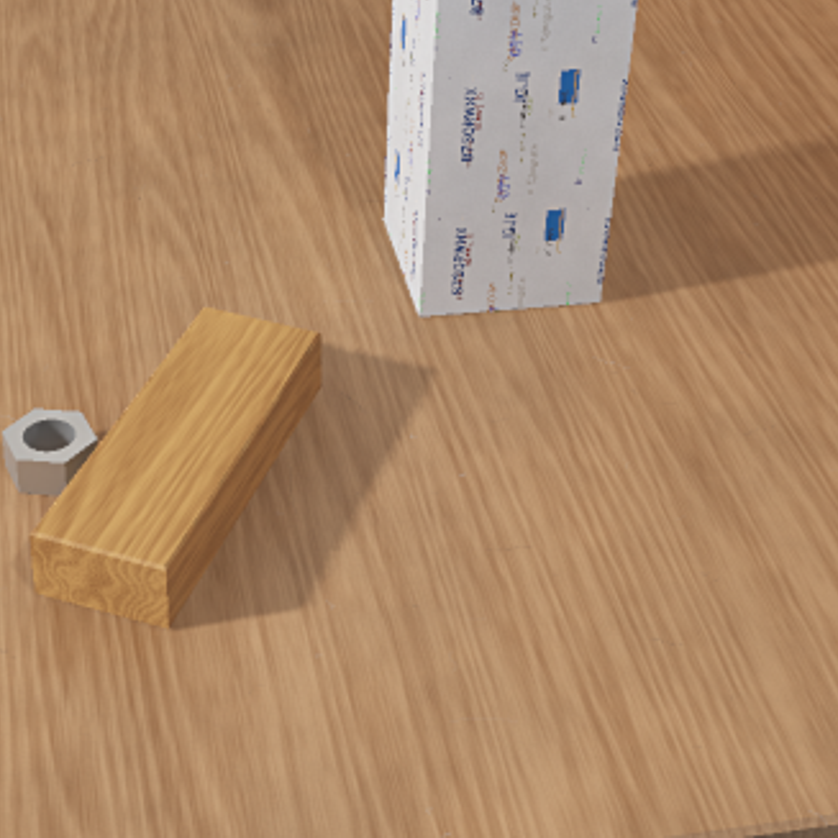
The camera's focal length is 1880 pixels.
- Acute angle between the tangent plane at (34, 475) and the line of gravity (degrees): 1
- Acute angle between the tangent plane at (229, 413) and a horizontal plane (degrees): 0
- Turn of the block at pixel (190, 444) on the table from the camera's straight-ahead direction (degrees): 16
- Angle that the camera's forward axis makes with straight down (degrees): 53
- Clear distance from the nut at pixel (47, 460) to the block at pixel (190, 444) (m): 0.007
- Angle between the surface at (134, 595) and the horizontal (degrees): 90
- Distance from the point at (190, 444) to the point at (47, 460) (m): 0.045
